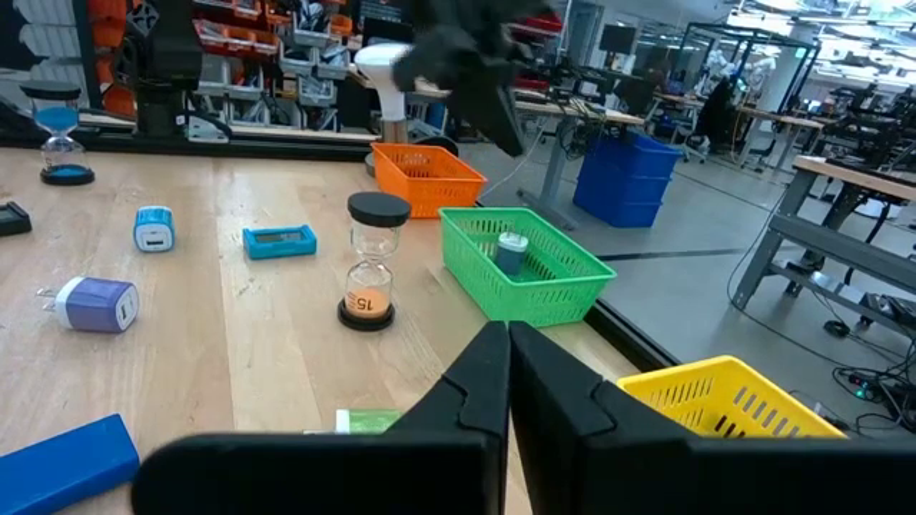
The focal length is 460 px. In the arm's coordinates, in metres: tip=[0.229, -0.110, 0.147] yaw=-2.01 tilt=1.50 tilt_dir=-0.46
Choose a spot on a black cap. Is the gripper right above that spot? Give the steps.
Black cap: at (378, 211)
Spot straight below the gripper: below the image
Gap right in the image ≈ -0.060 m
Gap up in the image ≈ 0.226 m
Image right, in the arm's axes = (cos(yaw), sin(yaw)) = (cos(-2.01), sin(-2.01)) = (-0.425, -0.905)
Image up, in the arm's axes = (-sin(yaw), cos(yaw)) = (0.905, -0.425)
Move = gap right × image right + gap up × image up = -0.060 × (-0.425, -0.905) + 0.226 × (0.905, -0.425) = (0.230, -0.042) m
Goal = tip + move = (0.229, -0.110) + (0.230, -0.042) = (0.459, -0.152) m
Distance to move = √(0.230² + (-0.042)²) = 0.234 m
Lined up (within 0.02 m)? 0.234 ≥ 0.02, so no
